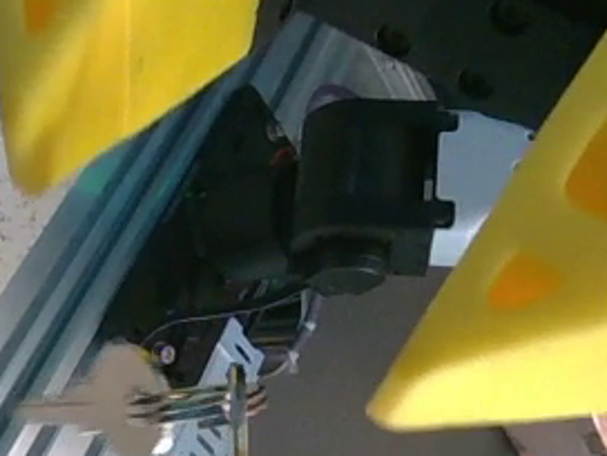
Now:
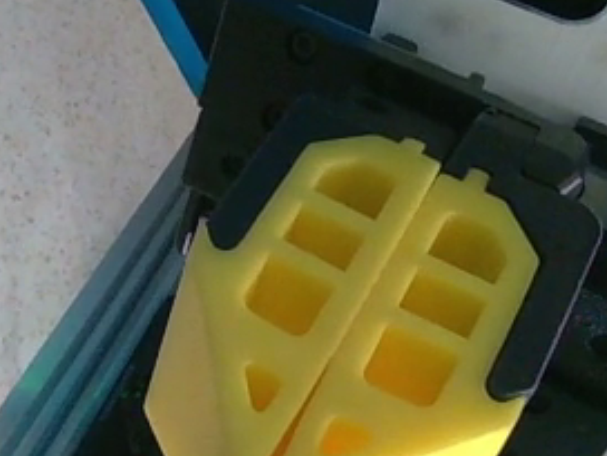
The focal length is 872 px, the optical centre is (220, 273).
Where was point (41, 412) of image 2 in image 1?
[101, 214]
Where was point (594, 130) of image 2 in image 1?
moved
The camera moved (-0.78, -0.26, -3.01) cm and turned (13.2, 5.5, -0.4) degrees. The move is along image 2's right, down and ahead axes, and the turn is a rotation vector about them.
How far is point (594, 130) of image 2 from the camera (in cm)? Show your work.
In image 1: it moved, so can't triangulate
Depth ≈ 16.0 cm
